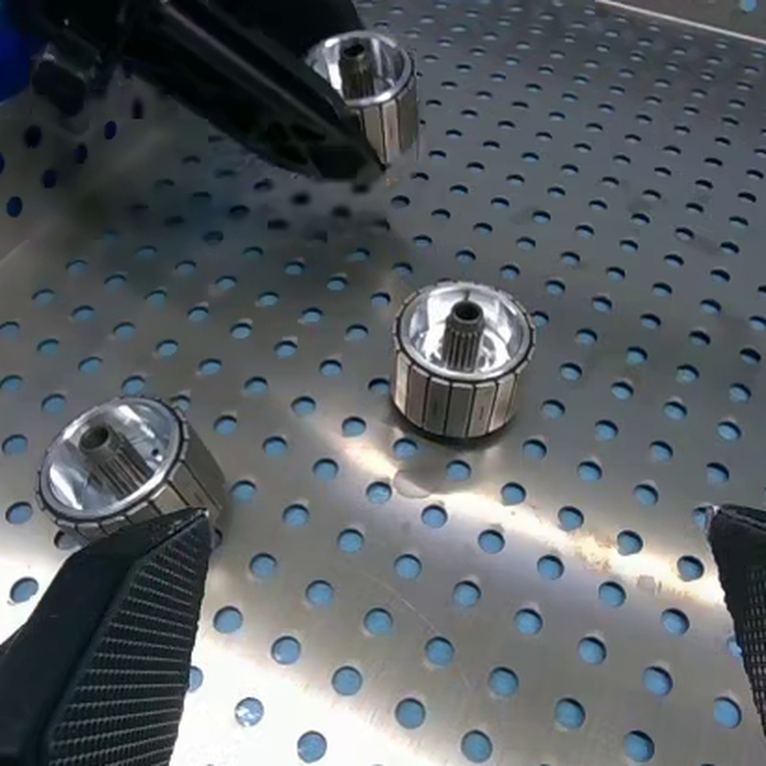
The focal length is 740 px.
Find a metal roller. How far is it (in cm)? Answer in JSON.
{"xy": [463, 335], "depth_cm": 20.0}
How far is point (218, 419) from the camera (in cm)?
22.2
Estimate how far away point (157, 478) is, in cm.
17.4
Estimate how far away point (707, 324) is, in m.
0.250
